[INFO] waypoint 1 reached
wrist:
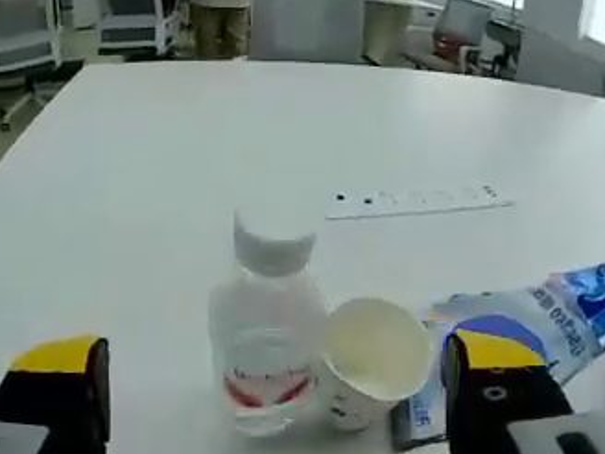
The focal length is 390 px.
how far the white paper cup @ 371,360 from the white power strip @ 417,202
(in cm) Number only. 27.5
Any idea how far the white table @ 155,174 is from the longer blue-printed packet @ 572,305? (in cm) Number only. 49.7
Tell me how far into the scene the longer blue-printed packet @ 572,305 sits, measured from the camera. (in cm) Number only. 31.1
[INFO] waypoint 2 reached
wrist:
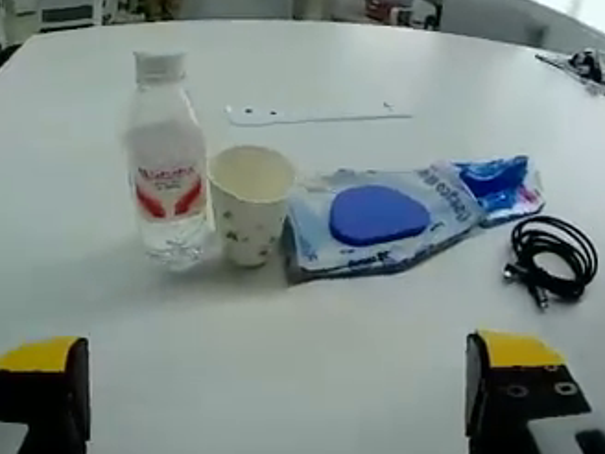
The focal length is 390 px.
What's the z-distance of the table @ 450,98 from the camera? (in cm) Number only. 68.2
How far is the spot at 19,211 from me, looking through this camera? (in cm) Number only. 31.9
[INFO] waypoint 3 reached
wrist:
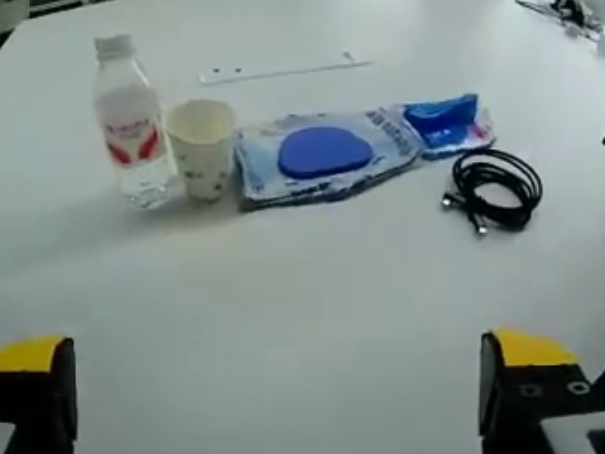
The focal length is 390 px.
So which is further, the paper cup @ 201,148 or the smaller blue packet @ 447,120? smaller blue packet
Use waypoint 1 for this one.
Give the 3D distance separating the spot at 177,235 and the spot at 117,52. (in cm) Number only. 232.0
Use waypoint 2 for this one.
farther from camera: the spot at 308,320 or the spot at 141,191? spot at 308,320
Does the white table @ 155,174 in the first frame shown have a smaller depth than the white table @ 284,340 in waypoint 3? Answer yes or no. no
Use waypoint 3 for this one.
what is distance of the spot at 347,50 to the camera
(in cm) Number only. 64.4
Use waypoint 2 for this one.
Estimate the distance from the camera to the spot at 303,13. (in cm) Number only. 314.9
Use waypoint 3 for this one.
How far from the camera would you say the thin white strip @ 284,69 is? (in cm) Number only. 57.6
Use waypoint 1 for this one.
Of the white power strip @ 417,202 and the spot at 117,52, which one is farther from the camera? spot at 117,52
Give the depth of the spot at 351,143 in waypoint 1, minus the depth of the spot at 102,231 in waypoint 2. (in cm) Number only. 25.7
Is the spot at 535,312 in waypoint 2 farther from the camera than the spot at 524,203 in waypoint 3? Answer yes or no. no
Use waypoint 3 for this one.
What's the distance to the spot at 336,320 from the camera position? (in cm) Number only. 30.3
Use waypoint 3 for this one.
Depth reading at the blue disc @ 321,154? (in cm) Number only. 41.8
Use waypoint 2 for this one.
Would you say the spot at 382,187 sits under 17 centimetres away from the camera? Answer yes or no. no
